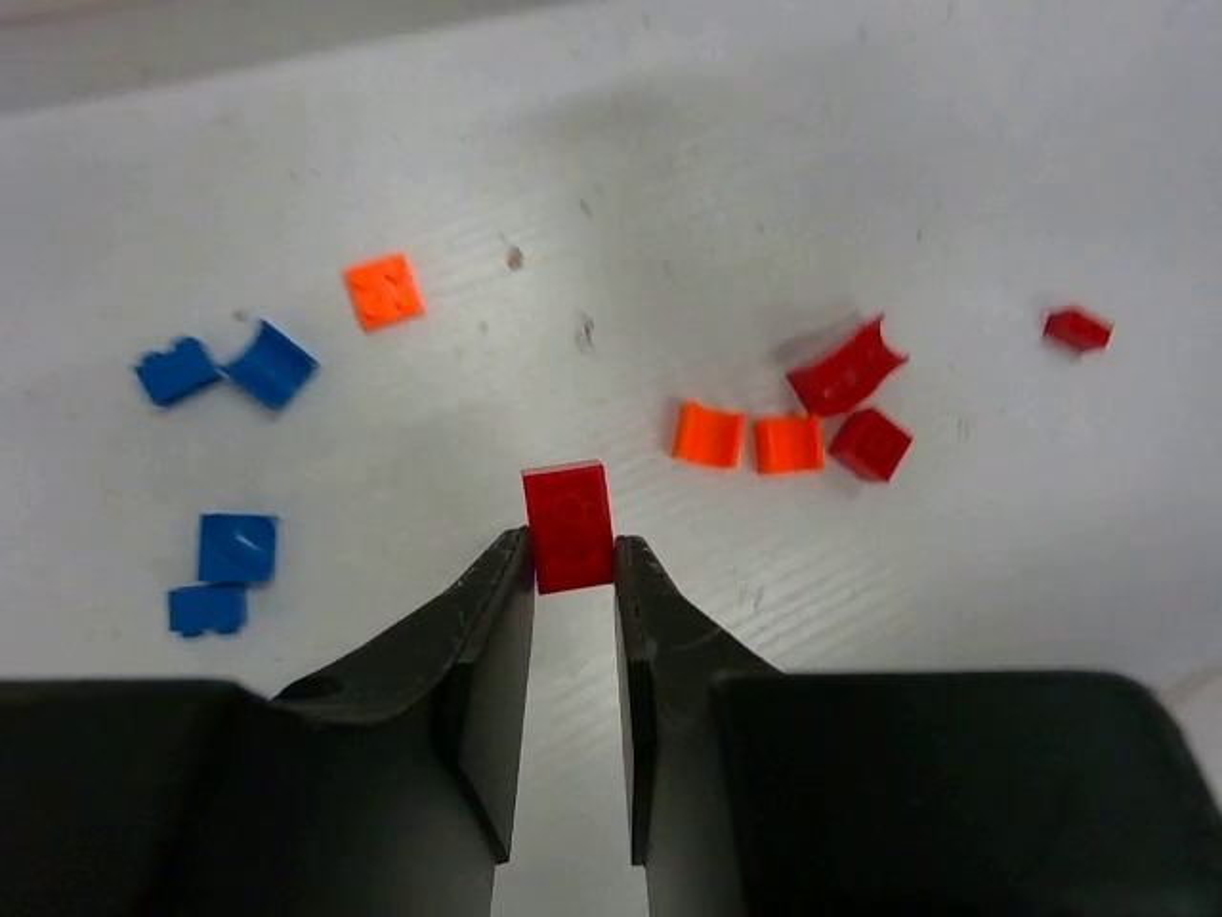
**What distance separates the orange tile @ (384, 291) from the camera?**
Around 19.0 cm.

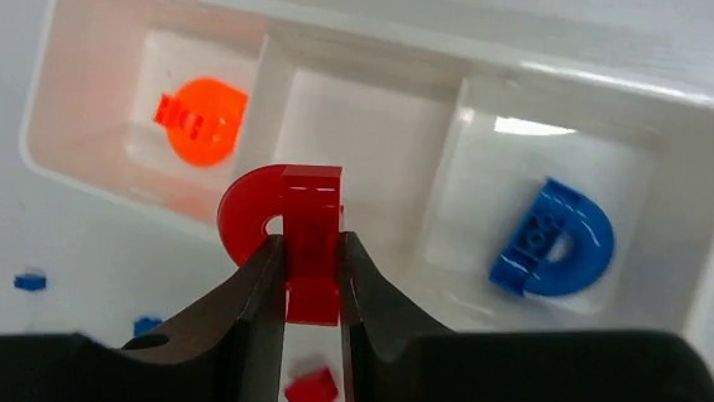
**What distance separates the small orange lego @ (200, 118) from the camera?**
Around 25.9 cm.

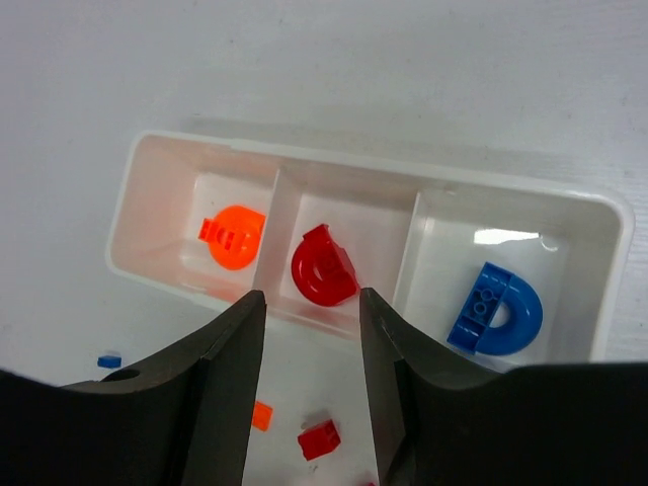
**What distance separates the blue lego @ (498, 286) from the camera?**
Around 21.0 cm.

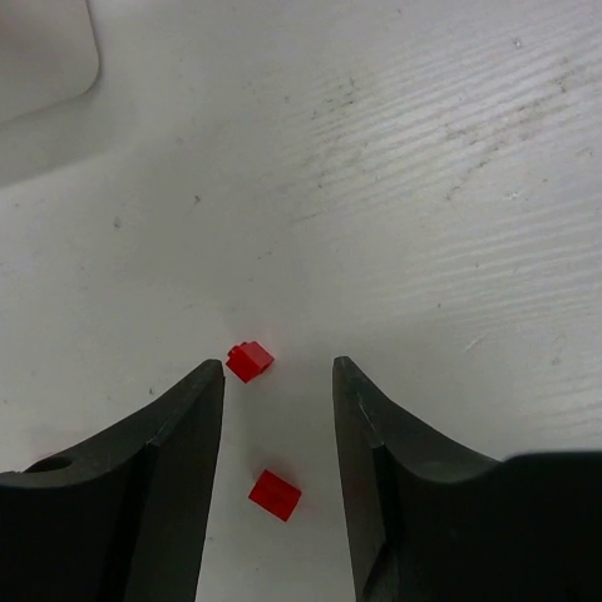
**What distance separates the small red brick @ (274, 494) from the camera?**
Around 17.1 cm.

